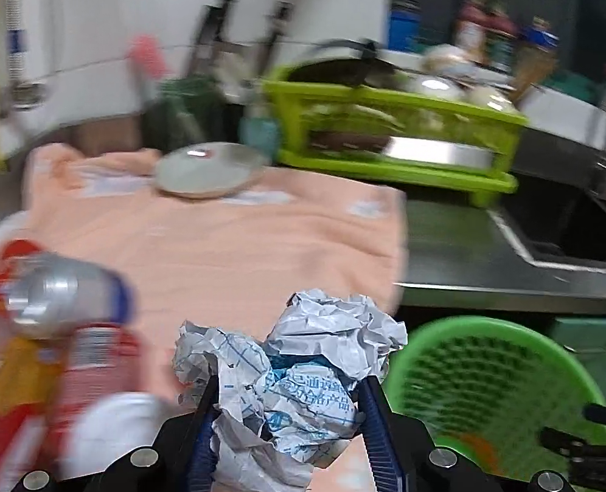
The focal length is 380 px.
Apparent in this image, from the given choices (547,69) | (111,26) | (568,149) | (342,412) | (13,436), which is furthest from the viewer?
(568,149)

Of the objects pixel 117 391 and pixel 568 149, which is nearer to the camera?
pixel 117 391

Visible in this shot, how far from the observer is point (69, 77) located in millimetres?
546

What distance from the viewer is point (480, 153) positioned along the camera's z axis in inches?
20.84

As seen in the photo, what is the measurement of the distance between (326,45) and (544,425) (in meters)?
0.663

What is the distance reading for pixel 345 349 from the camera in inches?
4.93

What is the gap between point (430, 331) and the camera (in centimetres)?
38.5

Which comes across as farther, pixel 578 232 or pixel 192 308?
pixel 578 232

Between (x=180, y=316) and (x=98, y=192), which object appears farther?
(x=98, y=192)

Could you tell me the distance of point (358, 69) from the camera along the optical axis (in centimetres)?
40.7

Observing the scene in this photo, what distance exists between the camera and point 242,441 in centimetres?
9.2

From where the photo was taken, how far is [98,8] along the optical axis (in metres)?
0.479

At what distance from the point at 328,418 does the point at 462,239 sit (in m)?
0.458

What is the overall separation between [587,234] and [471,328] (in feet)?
2.110

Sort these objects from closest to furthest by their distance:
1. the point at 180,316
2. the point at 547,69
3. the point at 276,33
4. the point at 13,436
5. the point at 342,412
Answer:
the point at 342,412
the point at 13,436
the point at 180,316
the point at 547,69
the point at 276,33

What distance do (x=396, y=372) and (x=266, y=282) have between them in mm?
158

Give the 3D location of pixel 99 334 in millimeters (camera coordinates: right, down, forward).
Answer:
(-142, 58, 229)

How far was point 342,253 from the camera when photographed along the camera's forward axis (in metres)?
0.425

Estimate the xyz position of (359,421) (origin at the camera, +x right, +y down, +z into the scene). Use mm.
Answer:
(18, 54, 107)

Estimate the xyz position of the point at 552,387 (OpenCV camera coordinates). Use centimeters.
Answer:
(31.0, 16.3, 36.4)

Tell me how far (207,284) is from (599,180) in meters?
0.955

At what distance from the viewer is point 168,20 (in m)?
0.690

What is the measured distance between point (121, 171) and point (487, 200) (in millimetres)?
627
